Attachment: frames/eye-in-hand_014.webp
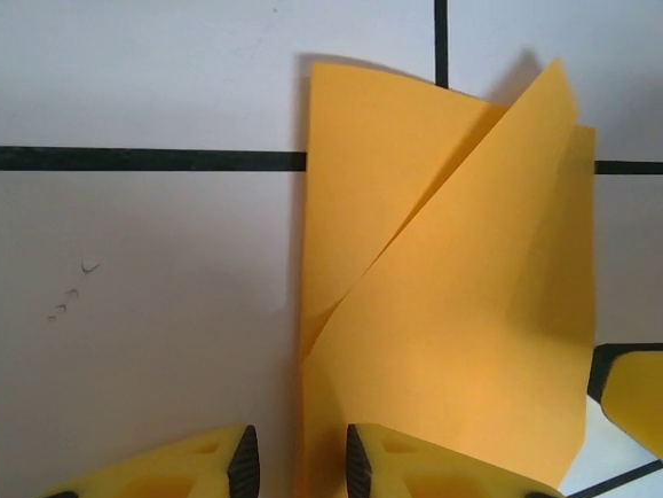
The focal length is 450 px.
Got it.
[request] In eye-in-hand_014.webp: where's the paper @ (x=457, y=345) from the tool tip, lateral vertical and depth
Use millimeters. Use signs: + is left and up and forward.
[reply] [-39, 7, 25]
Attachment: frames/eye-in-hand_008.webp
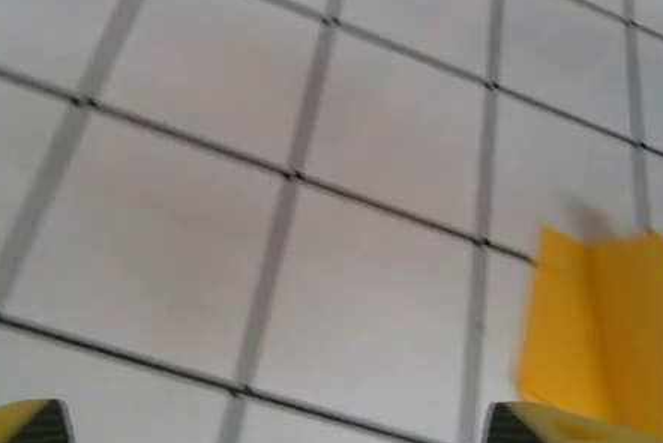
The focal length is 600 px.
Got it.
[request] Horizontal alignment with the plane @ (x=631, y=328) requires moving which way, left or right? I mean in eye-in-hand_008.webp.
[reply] right
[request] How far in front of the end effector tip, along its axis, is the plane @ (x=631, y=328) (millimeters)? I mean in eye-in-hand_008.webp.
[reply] 156
